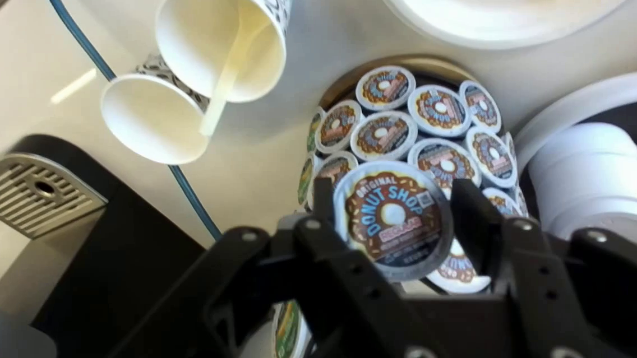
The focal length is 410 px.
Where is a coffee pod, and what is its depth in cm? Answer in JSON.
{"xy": [387, 84], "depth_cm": 34.2}
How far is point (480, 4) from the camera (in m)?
0.334
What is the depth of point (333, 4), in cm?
35.8
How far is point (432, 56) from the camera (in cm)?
37.8
